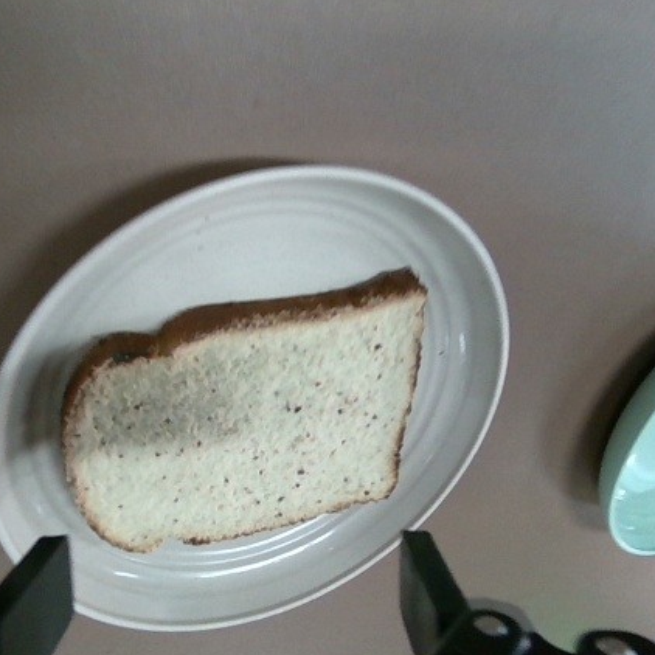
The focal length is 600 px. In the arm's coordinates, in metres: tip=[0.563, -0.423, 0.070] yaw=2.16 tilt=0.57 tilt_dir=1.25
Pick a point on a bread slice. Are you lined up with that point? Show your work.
Bread slice: pixel (250, 418)
Where the gripper would land: (184, 418)
Error right in the image ≈ 0.025 m
Error up in the image ≈ -0.008 m
Image right, in the arm's axes = (cos(yaw), sin(yaw)) = (cos(2.16), sin(2.16)) = (-0.556, 0.831)
Image up, in the arm's axes = (-sin(yaw), cos(yaw)) = (-0.831, -0.556)
Move = error right × image right + error up × image up = 0.025 × (-0.556, 0.831) + (-0.008) × (-0.831, -0.556) = (-0.007, 0.025) m
Goal = tip + move = (0.563, -0.423) + (-0.007, 0.025) = (0.556, -0.398) m
Length of the move = √((-0.007)² + 0.025²) = 0.026 m
Lined up (within 0.02 m)? 0.026 ≥ 0.02, so no
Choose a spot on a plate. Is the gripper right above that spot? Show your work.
Plate: pixel (289, 230)
Where the gripper would land: (184, 418)
Error right in the image ≈ 0.047 m
Error up in the image ≈ 0.059 m
Image right, in the arm's axes = (cos(yaw), sin(yaw)) = (cos(2.16), sin(2.16)) = (-0.556, 0.831)
Image up, in the arm's axes = (-sin(yaw), cos(yaw)) = (-0.831, -0.556)
Move = error right × image right + error up × image up = 0.047 × (-0.556, 0.831) + 0.059 × (-0.831, -0.556) = (-0.075, 0.006) m
Goal = tip + move = (0.563, -0.423) + (-0.075, 0.006) = (0.488, -0.417) m
Length of the move = √((-0.075)² + 0.006²) = 0.075 m
Lined up (within 0.02 m)? 0.075 ≥ 0.02, so no
